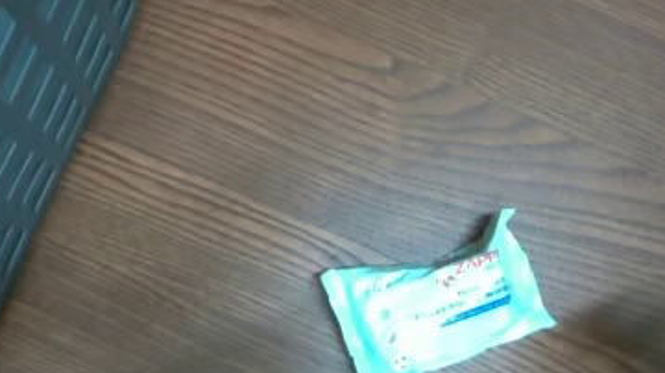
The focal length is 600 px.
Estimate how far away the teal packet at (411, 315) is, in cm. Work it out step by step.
Actual size ≈ 12.2 cm
Endpoints: (346, 341), (530, 271)
Size in the image = sqrt((530 - 346)^2 + (341 - 271)^2) = 197 px
Distance = focal length * actual size / size in the image = 600 * 12.2 / 197 = 37.2 cm
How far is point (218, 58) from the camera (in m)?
0.376
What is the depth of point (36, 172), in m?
0.308
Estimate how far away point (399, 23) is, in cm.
38.8
